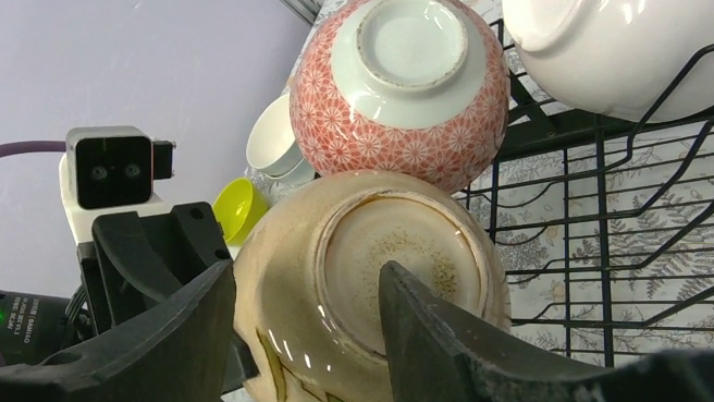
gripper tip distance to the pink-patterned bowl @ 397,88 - 0.093 meters
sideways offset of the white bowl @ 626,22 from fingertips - 0.100 meters right
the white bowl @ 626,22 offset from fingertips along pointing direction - 0.057 meters
